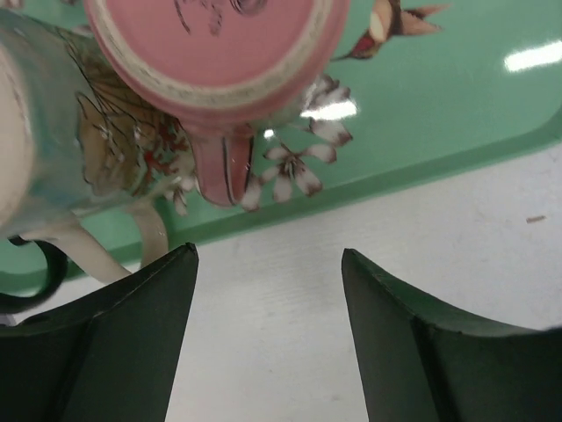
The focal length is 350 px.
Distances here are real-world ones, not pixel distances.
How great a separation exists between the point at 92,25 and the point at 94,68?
0.020m

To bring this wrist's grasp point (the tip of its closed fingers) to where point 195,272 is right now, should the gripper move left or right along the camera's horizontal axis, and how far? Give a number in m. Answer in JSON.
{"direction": "left", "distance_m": 0.031}

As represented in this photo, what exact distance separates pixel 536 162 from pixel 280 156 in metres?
0.168

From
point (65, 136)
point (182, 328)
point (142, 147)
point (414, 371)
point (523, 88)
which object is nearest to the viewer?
point (414, 371)

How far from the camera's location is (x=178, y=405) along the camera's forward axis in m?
0.277

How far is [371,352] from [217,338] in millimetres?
186

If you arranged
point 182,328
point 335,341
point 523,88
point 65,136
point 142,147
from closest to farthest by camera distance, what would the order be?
point 65,136 < point 182,328 < point 142,147 < point 523,88 < point 335,341

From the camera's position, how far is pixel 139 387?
92 mm

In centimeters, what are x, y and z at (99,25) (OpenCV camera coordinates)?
(-5.5, -5.8, 10.5)

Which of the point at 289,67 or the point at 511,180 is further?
the point at 511,180

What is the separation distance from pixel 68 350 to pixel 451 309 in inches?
3.23

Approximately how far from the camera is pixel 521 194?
9.00 inches

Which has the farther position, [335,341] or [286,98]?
[335,341]

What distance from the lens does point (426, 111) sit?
21.8 centimetres

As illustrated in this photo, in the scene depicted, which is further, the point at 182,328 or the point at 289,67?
the point at 182,328

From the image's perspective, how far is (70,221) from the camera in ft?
0.447

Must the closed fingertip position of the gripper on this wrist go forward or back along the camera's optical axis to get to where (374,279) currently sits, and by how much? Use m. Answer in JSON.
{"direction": "back", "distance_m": 0.046}

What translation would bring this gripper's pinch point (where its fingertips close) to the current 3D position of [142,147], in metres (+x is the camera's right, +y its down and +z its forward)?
(-0.055, -0.047, 0.001)

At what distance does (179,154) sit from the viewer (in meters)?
0.194

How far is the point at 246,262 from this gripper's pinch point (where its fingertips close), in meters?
0.103

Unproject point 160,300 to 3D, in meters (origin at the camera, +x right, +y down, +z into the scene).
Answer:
(-0.037, 0.026, 0.107)

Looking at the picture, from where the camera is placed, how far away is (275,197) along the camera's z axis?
0.234m

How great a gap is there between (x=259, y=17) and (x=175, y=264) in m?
0.086

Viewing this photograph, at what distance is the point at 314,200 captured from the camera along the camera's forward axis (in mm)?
233

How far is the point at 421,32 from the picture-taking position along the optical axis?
0.208 m

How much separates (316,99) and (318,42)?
0.377 ft

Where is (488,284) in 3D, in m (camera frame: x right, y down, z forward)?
(0.149, 0.049, 0.242)
